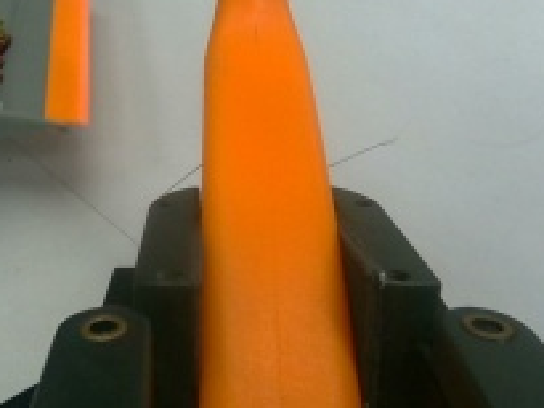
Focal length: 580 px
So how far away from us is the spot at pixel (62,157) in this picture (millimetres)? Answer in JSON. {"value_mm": 268}
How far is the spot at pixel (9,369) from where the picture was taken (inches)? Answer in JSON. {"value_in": 7.8}
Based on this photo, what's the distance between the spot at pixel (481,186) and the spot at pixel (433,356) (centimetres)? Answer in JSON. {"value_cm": 18.9}
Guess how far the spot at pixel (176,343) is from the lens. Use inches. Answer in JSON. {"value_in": 3.0}
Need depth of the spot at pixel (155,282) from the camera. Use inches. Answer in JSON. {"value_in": 2.9}
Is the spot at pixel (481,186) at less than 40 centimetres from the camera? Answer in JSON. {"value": true}
